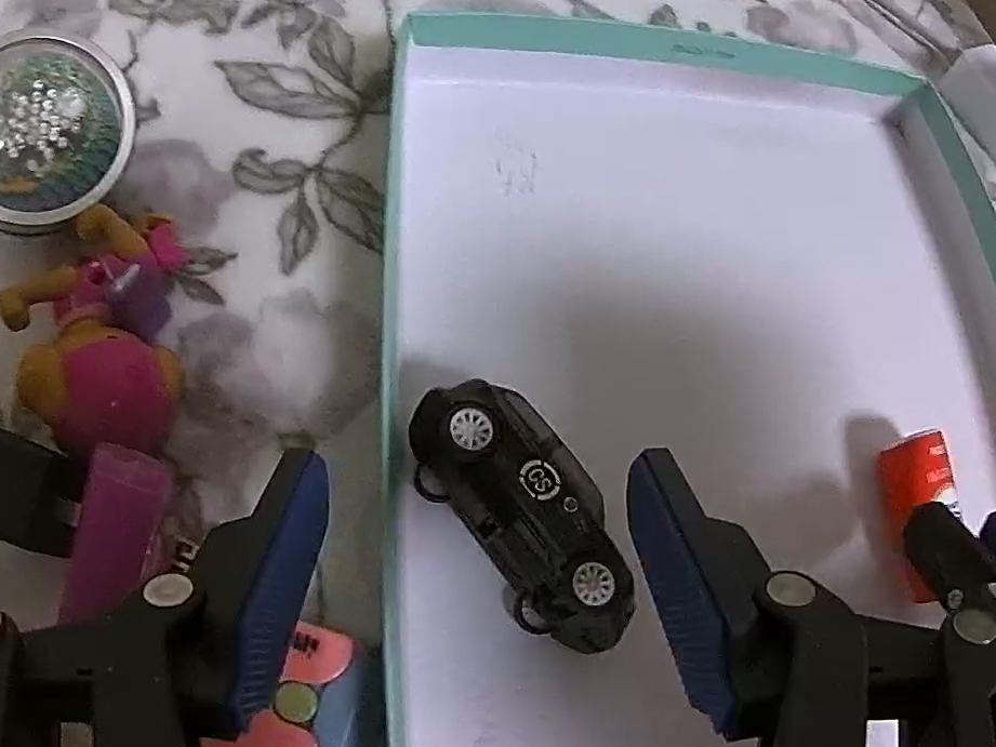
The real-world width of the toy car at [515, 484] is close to 0.03 m.
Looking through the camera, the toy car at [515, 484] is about 0.14 m away.
